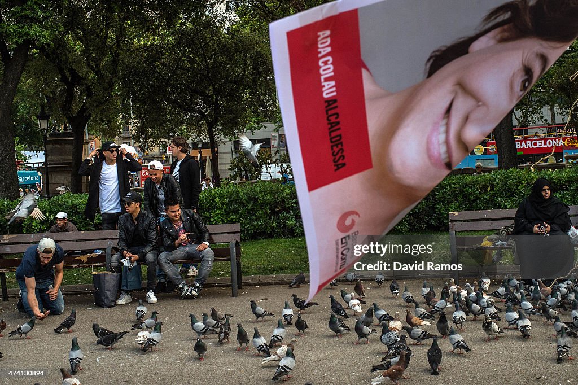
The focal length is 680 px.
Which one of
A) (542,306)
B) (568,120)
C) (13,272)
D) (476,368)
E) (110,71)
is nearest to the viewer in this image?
(568,120)

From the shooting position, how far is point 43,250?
8.44 meters

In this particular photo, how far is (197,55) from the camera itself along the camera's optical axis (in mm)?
27719

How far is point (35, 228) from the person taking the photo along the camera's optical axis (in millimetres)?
14391

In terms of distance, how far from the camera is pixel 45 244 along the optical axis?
8445mm

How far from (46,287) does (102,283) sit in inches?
29.5

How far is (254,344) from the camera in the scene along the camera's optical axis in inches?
258

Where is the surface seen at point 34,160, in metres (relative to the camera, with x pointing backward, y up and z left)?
(-63.53, 2.96, 23.64)

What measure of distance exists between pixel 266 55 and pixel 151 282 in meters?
19.8

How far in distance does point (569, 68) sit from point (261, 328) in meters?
26.5

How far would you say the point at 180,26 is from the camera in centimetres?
2711

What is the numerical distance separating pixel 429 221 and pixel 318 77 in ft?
42.1

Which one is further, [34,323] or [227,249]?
[227,249]

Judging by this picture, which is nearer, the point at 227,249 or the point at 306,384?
the point at 306,384

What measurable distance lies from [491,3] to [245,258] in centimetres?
1057

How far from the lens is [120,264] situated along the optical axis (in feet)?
31.6

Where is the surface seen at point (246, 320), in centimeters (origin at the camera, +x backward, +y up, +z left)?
(-812, -152, 51)

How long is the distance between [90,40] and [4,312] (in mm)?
17984

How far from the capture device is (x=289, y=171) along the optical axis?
1288 inches

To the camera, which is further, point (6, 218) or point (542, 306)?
point (6, 218)

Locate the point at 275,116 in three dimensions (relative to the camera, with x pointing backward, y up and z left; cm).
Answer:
(-3092, 343, 62)

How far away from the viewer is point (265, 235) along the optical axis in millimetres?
14594

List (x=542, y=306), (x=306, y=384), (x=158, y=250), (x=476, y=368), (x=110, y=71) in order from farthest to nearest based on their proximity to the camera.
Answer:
(x=110, y=71) → (x=158, y=250) → (x=542, y=306) → (x=476, y=368) → (x=306, y=384)
